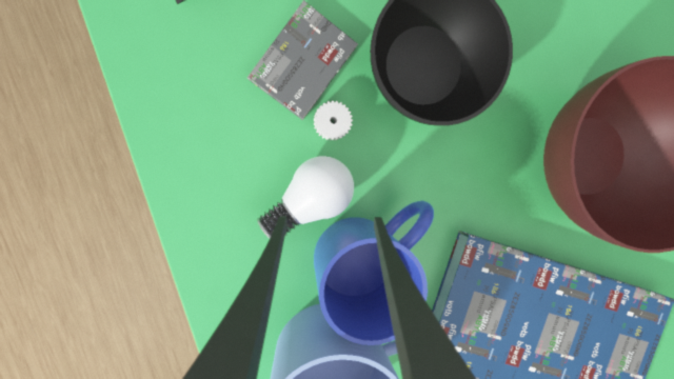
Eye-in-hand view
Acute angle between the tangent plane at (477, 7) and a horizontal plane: 74 degrees
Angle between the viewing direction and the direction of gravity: 8 degrees
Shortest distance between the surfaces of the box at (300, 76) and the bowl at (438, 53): 17 mm
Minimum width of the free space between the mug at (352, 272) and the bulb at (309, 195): 10 mm
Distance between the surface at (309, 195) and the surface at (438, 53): 164 mm
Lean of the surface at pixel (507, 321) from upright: 90 degrees
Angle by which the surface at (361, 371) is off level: 0 degrees
